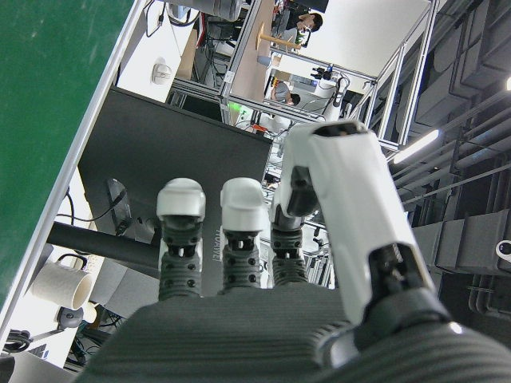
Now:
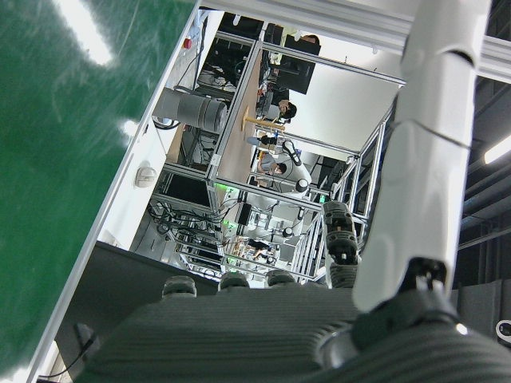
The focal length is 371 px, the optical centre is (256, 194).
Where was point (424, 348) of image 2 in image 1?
on the gripper
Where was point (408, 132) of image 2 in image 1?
moved
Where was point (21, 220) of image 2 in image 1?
out of view
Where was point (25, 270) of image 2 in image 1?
[83, 12]
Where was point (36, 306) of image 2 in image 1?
[91, 55]
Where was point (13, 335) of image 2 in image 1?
[76, 68]
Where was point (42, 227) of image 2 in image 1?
out of view
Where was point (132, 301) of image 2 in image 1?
[157, 149]
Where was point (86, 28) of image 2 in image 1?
out of view
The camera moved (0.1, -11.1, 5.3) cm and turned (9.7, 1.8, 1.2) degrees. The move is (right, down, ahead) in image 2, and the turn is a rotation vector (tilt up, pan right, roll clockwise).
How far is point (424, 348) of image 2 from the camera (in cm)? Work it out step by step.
Match in image 1: it moves with the camera, so can't triangulate
Depth ≈ 7.3 cm
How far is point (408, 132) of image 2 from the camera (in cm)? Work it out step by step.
Match in image 1: it moved, so can't triangulate
Depth ≈ 8.3 cm
